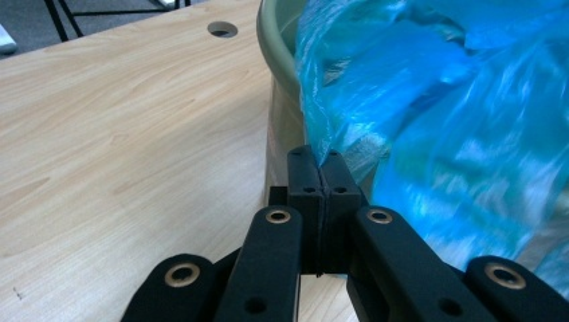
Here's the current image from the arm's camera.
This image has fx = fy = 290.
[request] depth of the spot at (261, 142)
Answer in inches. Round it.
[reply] It's 14 inches away.
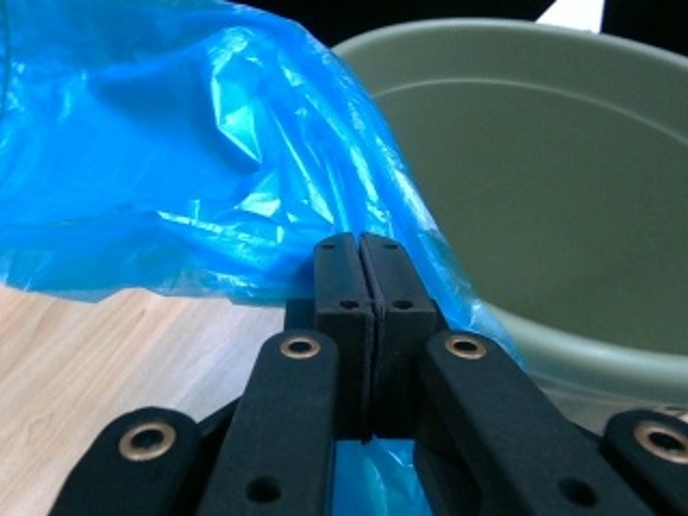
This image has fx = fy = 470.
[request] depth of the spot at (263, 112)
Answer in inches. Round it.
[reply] It's 6 inches away.
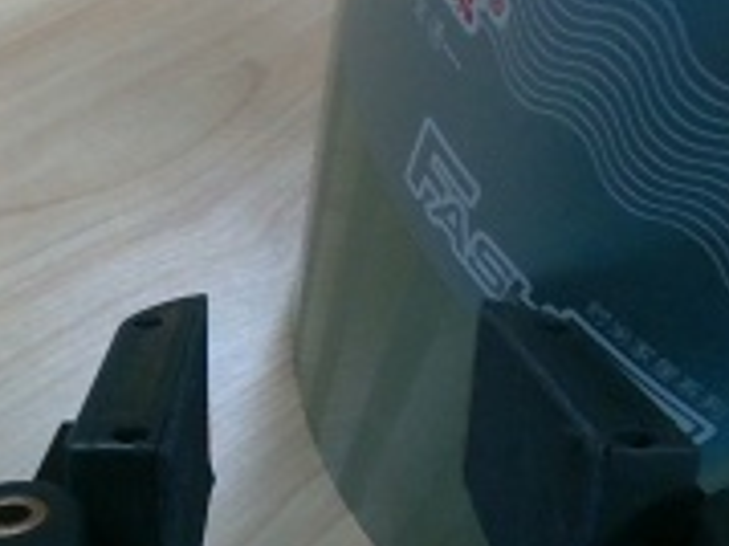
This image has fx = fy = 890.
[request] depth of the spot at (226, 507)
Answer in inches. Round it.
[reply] It's 7 inches away.
